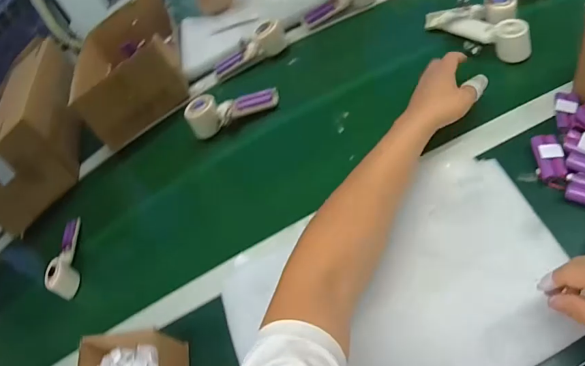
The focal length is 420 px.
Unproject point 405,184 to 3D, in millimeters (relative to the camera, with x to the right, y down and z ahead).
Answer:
(127, 2, 459)

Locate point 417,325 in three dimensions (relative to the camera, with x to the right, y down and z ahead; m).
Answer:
(0.124, 0.149, 0.405)

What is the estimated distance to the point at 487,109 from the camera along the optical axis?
57.0cm

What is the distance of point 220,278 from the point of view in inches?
22.37

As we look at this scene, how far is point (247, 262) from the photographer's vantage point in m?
0.55

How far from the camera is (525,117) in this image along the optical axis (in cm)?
51.4

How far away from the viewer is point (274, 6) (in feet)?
2.95

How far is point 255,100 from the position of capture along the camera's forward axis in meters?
0.73

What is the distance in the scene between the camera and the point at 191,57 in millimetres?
891

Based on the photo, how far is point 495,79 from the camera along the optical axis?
22.83 inches

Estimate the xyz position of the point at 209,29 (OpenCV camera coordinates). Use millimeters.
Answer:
(-213, -345, 921)

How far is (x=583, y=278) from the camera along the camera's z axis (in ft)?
0.93
